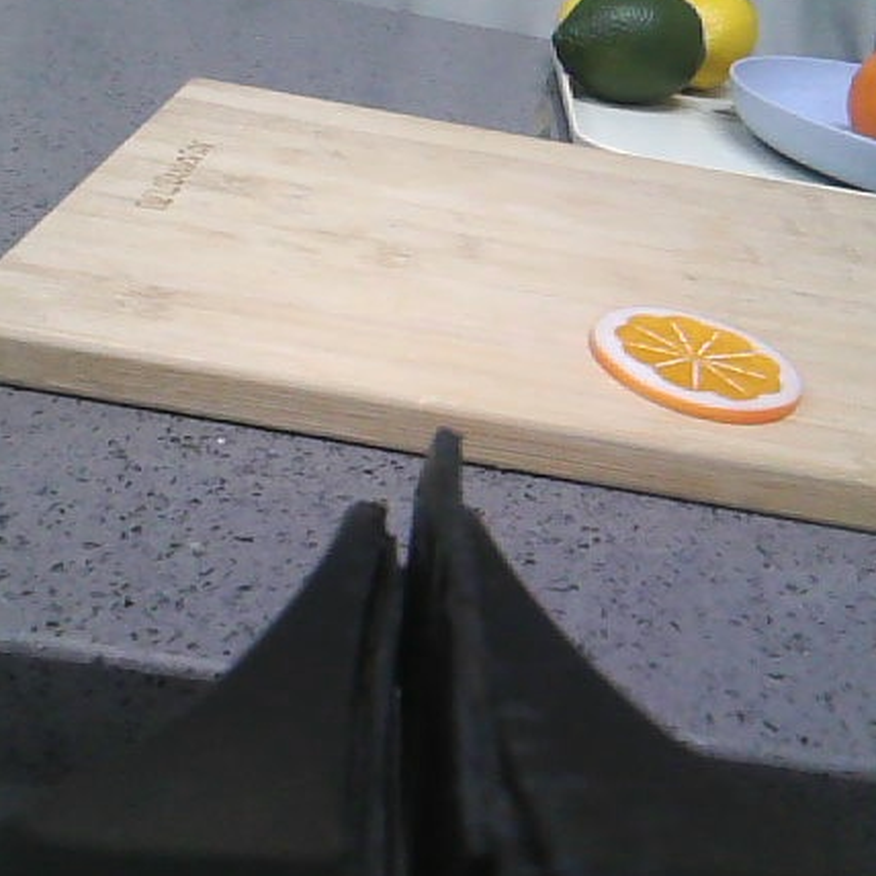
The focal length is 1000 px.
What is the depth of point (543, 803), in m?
0.063
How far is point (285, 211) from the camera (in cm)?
33.7
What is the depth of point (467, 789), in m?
0.073
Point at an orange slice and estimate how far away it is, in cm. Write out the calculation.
Position in the image: (690, 363)
Edge pixels: (593, 329), (798, 402)
Size in the image = √((798 − 593)² + (402 − 329)²) = 218 px
Real size ≈ 5.8 cm
Distance = focal length × real size / size in the image = 1000 × 5.8 / 218 = 26.6 cm
